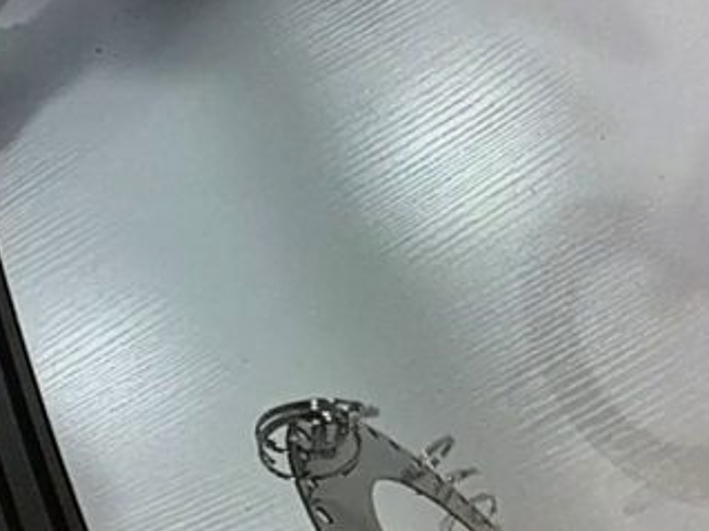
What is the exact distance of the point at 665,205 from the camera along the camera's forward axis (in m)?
0.322

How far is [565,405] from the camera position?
31.4 centimetres

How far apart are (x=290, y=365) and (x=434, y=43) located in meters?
0.175

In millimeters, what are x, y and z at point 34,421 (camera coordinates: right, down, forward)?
(-172, 86, 382)

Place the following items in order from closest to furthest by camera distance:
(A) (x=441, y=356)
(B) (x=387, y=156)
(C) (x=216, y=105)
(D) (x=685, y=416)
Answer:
1. (D) (x=685, y=416)
2. (A) (x=441, y=356)
3. (B) (x=387, y=156)
4. (C) (x=216, y=105)

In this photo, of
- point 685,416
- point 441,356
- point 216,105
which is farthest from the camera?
point 216,105

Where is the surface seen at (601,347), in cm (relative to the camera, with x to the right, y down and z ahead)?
(10.6, 3.6, 31.6)

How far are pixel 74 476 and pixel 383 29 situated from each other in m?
0.283

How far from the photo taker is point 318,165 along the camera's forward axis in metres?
0.374

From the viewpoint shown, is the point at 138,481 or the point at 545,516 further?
the point at 138,481

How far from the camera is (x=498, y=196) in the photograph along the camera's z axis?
345 millimetres

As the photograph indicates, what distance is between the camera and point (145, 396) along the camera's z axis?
369mm

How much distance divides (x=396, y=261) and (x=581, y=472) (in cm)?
12.6

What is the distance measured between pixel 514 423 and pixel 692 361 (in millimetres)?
81

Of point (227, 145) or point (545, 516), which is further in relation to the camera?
point (227, 145)

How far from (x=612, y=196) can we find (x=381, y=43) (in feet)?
0.467

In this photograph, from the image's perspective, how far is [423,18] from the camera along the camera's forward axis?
0.379 meters

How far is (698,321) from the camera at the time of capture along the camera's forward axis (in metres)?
0.307

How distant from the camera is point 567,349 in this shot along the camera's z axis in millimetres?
320

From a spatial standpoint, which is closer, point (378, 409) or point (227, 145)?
point (378, 409)

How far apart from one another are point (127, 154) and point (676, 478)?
0.324 metres

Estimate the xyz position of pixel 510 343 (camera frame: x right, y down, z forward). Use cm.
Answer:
(6.8, 3.4, 32.7)

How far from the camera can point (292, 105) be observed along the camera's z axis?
387mm
